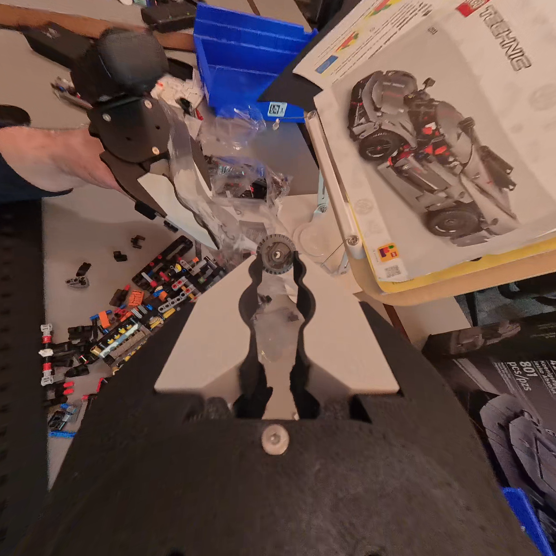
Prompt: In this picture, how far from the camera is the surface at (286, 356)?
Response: Close to 0.356 metres.

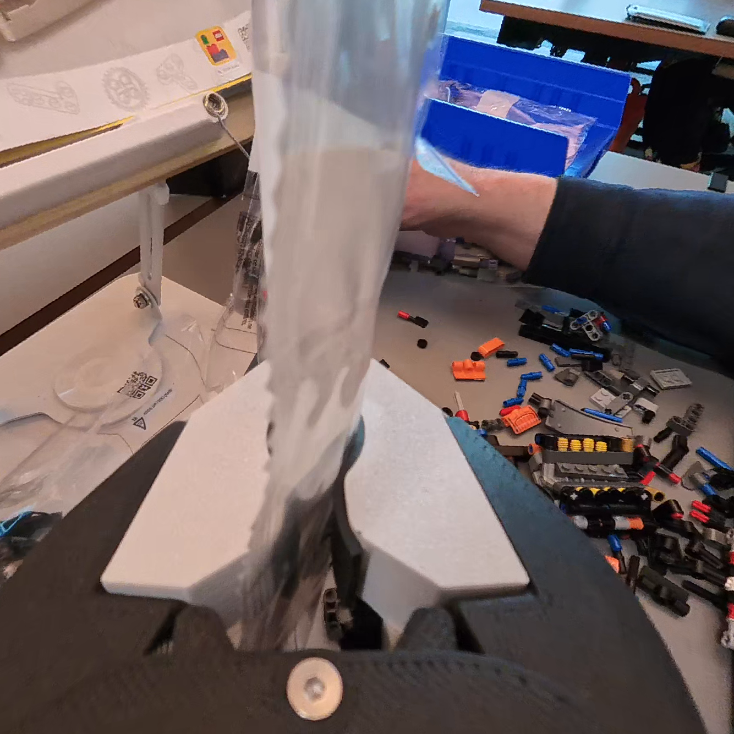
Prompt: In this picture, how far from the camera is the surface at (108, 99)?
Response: Close to 0.189 metres.

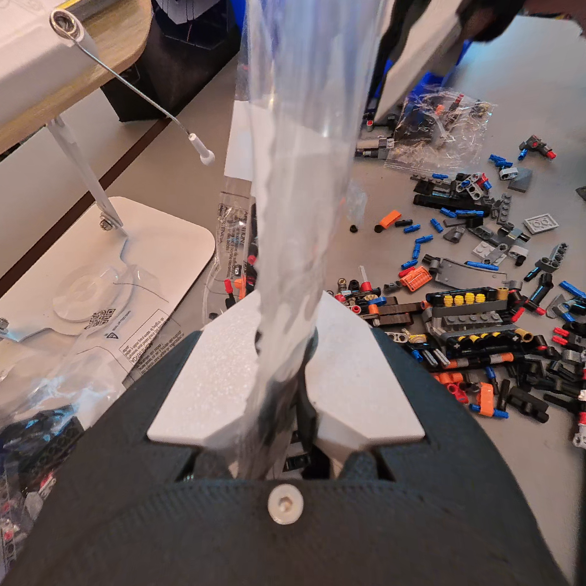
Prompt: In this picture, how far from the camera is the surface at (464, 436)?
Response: Close to 0.063 metres.

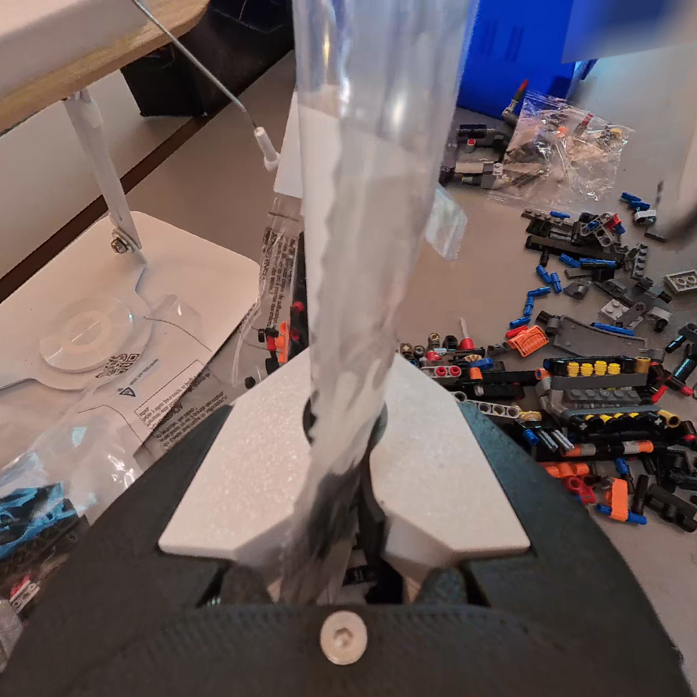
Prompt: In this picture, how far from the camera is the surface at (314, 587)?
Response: Close to 0.076 metres.

